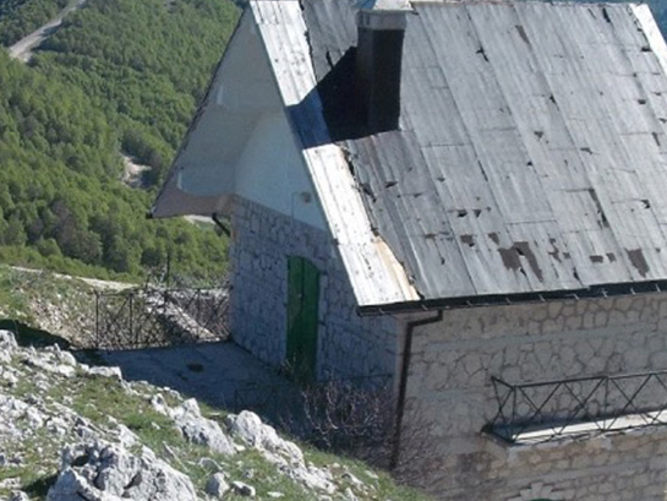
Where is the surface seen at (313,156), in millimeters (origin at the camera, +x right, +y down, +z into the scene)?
(-237, -1108, 14611)

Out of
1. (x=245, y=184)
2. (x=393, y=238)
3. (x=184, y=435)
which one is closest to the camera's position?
(x=184, y=435)

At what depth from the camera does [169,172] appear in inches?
698

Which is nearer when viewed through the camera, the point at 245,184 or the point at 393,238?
the point at 393,238

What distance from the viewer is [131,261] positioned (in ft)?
168

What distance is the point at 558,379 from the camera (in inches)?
610

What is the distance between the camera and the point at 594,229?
1555cm

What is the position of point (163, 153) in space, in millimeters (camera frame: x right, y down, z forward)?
(-10393, -5932, 75075)

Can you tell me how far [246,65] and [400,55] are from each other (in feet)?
6.89

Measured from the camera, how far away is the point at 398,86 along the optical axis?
603 inches

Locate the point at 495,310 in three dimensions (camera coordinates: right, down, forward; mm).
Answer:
(1877, 705, 14863)

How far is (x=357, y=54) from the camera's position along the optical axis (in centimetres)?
1541

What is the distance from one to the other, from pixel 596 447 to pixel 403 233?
3.96 m

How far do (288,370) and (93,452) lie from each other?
726 cm

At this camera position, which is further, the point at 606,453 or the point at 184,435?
the point at 606,453

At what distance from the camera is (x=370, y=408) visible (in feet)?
46.7

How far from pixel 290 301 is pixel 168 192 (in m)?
2.72

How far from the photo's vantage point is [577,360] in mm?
15615

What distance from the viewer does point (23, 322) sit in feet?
58.7

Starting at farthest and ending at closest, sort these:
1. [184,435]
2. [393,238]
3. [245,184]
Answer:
[245,184], [393,238], [184,435]

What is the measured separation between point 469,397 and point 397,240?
2.15m

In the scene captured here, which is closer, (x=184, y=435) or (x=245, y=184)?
(x=184, y=435)

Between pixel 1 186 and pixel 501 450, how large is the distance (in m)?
42.3
